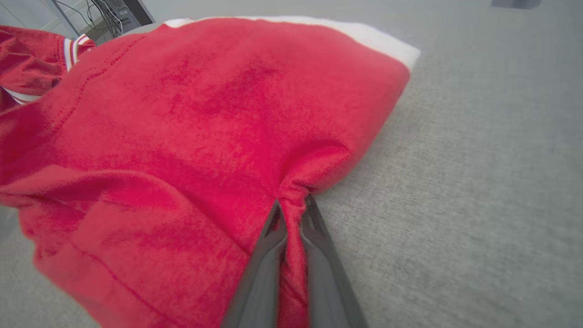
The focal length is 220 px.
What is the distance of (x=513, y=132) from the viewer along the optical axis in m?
0.102

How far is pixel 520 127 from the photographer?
0.336ft

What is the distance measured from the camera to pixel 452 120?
0.115 m

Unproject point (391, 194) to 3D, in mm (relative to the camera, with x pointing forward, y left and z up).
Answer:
(102, -46, -6)

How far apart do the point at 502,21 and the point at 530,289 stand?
20.1 cm

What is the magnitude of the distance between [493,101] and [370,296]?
0.397 ft

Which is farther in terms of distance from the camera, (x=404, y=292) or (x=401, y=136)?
(x=401, y=136)

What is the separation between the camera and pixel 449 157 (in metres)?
0.104

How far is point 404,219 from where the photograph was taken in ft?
0.308

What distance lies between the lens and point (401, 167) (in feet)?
0.353

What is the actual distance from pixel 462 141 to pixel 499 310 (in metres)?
0.074

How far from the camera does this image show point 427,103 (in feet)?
0.415

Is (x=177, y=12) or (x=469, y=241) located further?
(x=177, y=12)

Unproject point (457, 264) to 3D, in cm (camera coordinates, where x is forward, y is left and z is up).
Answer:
(8.0, -6.0, -3.0)

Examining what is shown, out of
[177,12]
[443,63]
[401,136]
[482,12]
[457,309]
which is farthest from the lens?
[177,12]

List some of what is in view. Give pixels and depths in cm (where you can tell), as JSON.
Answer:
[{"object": "folded garment", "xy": [218, 114]}, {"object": "rough-looking worktop", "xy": [455, 182], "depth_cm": 9.6}]

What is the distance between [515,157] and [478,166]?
0.64 inches

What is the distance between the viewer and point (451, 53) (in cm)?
14.9
